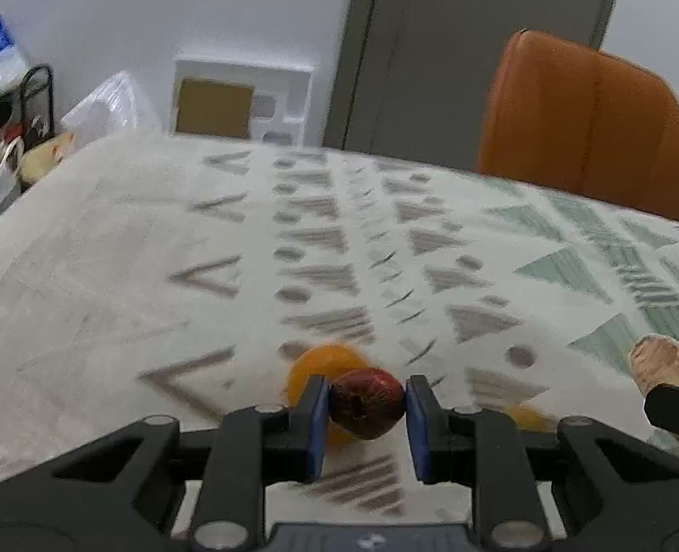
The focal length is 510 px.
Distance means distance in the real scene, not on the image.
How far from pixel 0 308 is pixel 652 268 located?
50.1 centimetres

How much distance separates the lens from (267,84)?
1546mm

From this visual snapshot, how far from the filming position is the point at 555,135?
0.706 metres

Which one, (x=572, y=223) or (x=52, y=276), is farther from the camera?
(x=572, y=223)

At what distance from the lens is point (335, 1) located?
56.12 inches

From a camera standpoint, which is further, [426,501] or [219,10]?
[219,10]

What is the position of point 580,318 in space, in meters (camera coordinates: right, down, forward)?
(0.162, 0.029, 0.313)

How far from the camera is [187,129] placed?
1.577 m

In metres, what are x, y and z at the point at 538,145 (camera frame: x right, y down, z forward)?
(0.289, -0.191, 0.681)

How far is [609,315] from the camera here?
12.66 inches

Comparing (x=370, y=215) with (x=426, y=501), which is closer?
(x=426, y=501)

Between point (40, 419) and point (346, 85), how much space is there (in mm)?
1567

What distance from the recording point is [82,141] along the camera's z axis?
1.394m

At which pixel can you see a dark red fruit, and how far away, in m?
(366,403), 0.139 m

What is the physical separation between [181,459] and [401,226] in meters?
0.304

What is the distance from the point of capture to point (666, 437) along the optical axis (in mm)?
232

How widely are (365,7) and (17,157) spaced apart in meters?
1.196

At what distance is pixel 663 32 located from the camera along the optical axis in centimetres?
116.2
